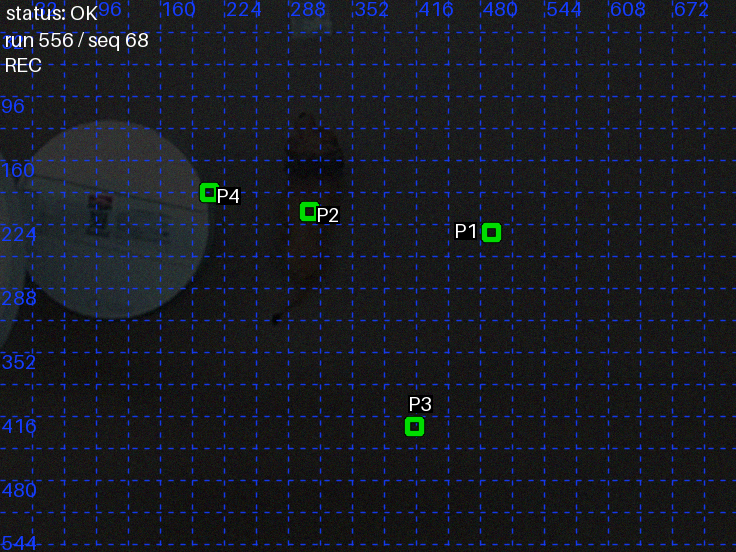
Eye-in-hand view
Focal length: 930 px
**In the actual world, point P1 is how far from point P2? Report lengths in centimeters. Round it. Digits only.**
12

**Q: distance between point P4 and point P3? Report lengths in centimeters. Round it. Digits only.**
19

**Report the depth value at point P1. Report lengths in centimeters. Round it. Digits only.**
58

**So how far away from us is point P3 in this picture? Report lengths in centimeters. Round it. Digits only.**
59

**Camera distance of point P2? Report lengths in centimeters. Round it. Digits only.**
52

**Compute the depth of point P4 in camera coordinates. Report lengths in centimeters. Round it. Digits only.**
55

